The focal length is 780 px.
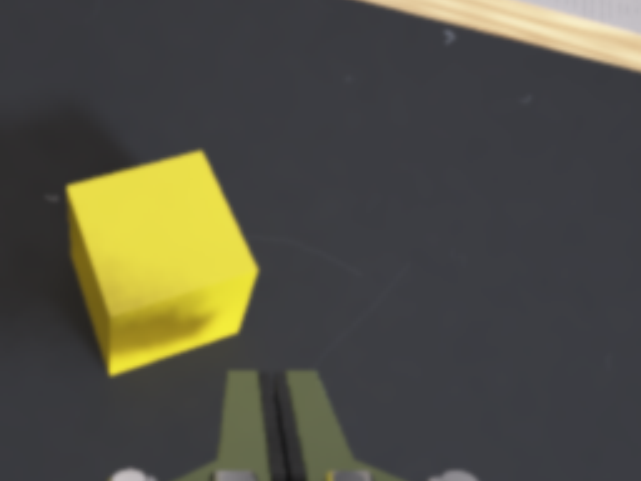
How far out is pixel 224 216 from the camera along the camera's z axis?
168 millimetres

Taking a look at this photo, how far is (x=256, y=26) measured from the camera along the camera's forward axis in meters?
0.242

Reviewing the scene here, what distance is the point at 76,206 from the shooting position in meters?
0.161

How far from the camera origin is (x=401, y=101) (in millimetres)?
238

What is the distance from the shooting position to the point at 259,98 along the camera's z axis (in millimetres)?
227

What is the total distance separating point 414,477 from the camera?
0.604ft

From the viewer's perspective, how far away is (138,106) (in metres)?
0.216

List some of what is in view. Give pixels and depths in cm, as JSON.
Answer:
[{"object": "cube", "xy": [158, 259], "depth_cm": 16.0}]

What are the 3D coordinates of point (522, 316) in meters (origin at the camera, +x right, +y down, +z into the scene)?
(0.049, 0.018, 0.210)

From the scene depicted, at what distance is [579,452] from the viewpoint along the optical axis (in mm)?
196
